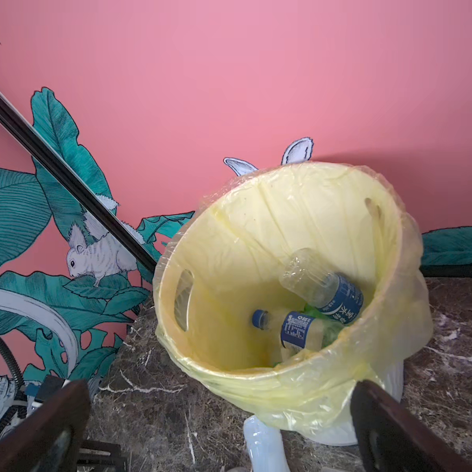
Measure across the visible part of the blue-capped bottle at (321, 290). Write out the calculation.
Real size ≈ 6.4 cm
Edges: (311, 305), (336, 269)
Size in the image = √((336 − 311)² + (305 − 269)²) = 44 px
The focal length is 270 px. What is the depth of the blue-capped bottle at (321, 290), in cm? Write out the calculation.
Depth = focal length × real size / size in the image = 270 × 6.4 / 44 = 39.3 cm
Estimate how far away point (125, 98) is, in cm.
48.8
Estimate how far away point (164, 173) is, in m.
0.588
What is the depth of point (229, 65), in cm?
38.1
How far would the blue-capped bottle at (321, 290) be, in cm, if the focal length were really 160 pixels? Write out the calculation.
Depth = focal length × real size / size in the image = 160 × 6.4 / 44 = 23.3 cm
